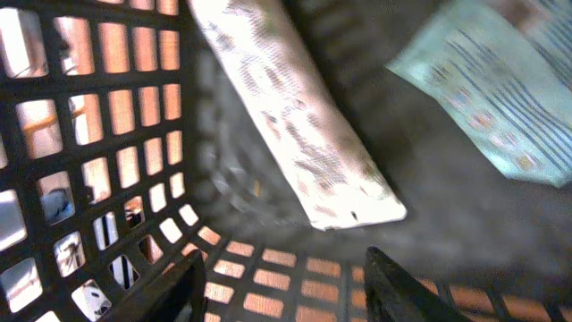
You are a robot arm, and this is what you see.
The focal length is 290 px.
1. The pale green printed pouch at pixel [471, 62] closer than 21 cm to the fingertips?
yes
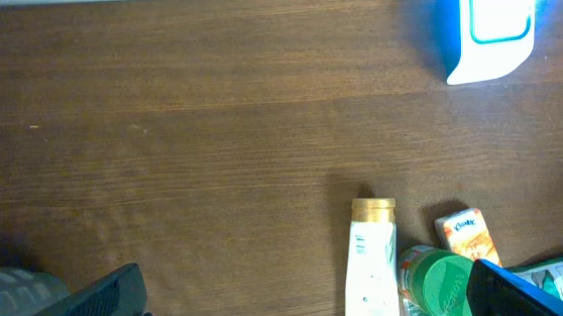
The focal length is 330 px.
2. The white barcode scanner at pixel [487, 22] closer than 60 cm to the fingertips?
yes
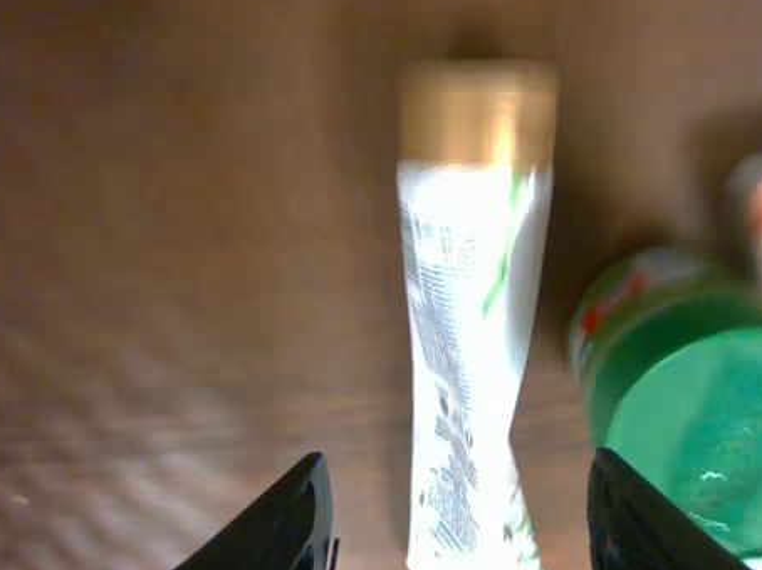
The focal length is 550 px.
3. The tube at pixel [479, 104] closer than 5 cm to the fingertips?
no
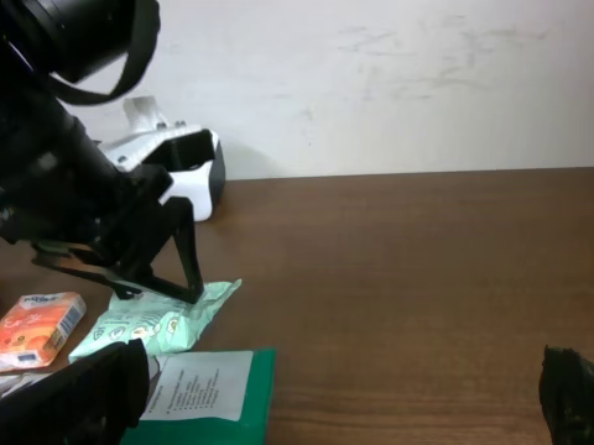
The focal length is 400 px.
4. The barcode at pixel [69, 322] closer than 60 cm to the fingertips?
yes
